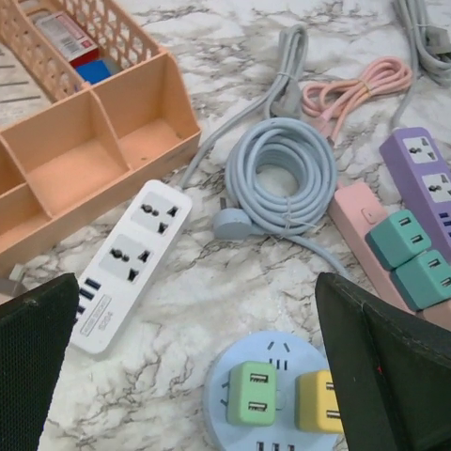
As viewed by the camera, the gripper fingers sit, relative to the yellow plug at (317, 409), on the left.
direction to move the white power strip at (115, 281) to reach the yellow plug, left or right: right
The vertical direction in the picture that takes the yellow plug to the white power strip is up.
